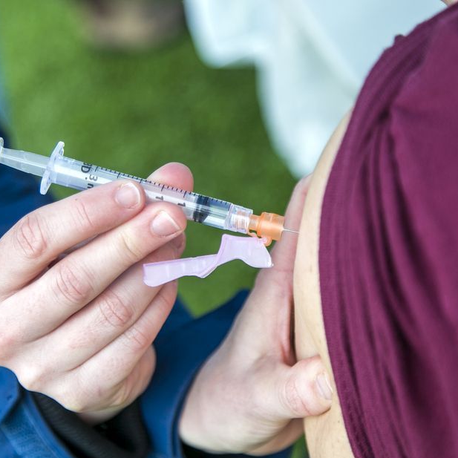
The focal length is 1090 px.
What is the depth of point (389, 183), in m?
0.30
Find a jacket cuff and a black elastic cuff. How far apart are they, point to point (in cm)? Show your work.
Jacket cuff: at (167, 414), depth: about 43.0 cm
Black elastic cuff: at (101, 437), depth: about 41.1 cm
Gap in the image plane: about 2.5 cm
Depth gap = 43.0 - 41.1 = 1.9 cm
Distance = sqrt(gap in the image plane^2 + depth gap^2) = sqrt(2.5^2 + 1.9^2) = 3.1 cm
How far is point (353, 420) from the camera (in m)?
0.34
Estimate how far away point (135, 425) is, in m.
0.43
